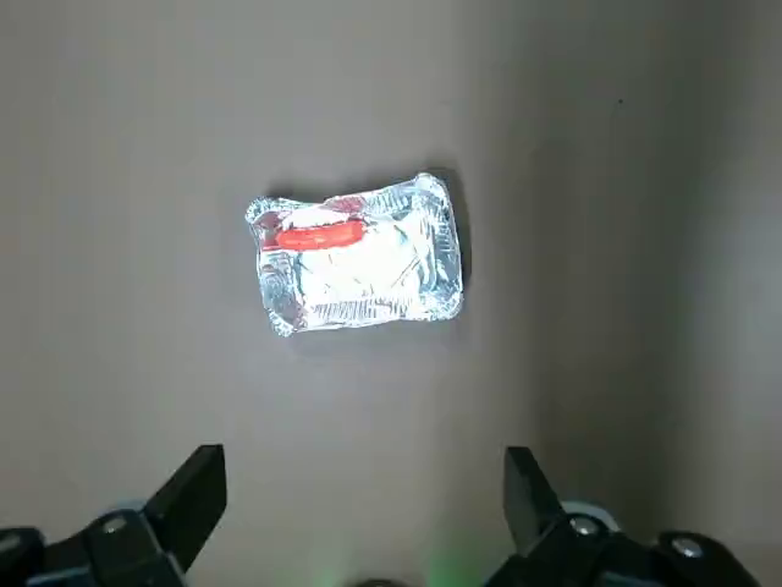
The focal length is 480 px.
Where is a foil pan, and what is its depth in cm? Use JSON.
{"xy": [370, 257], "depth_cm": 53.5}
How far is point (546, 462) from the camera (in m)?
0.602
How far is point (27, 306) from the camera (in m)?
0.593
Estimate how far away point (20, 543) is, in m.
0.091
